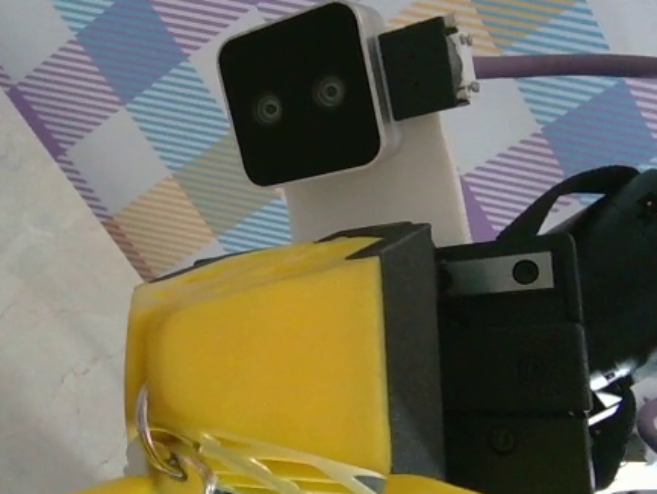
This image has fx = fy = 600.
Query: What's the range from the camera to the padlock located at 261,372 in centimeters?
Result: It's roughly 8.2 centimetres from the lens.
Query: I need to know if the key located at 170,450 is closer than 10 centimetres to the camera. (Y/N)
Result: Y
Query: Please compare the surface at 401,411 and the surface at 100,108 and say which is nearer to the camera.
Result: the surface at 401,411
Query: From the camera's point of view, which is nearer: the surface at 432,385 or the surface at 124,52?
Result: The surface at 432,385 is in front.
Query: Is it the surface at 332,272 or the surface at 215,75 that's closer to the camera?
Result: The surface at 332,272 is closer.
Query: Could you tell me how far apart the key located at 170,450 and the padlock located at 261,372 really are in centimeters?
Result: Somewhere around 1.7 centimetres.
Query: Where along the depth axis is the surface at 361,429, counting from the camera in centimeters?
Result: 8.5 centimetres, roughly.
